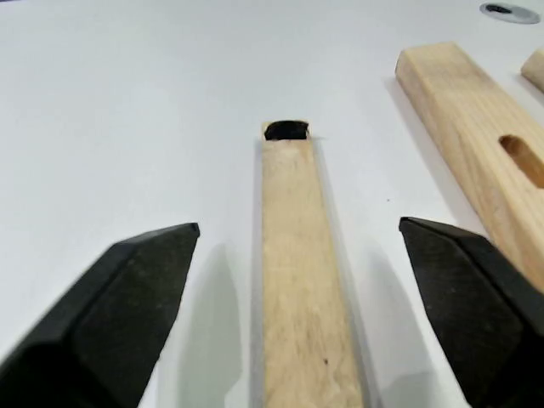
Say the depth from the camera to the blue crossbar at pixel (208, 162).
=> No blue crossbar in view, so I can't say.
